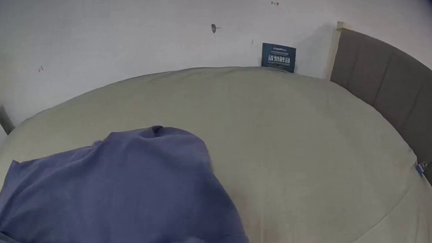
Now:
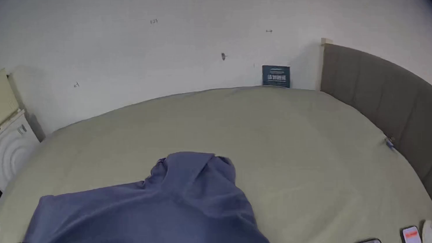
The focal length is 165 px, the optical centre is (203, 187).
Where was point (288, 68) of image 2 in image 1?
[294, 50]
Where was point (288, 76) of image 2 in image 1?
[293, 59]
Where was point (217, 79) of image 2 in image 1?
[205, 56]
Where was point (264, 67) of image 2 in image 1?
[265, 45]
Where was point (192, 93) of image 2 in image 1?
[171, 73]
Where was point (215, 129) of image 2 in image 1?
[190, 127]
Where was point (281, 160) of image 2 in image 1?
[298, 196]
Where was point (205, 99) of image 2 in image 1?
[185, 80]
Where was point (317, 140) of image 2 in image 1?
[345, 156]
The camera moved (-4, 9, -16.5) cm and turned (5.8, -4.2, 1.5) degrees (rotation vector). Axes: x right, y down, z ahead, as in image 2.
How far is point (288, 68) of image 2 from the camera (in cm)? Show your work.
In image 1: (294, 50)
Lens distortion: too large to triangulate
Depth by eye ≈ 73.1 cm
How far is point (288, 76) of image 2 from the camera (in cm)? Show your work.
In image 1: (293, 59)
Lens distortion: too large to triangulate
Depth by eye ≈ 76.9 cm
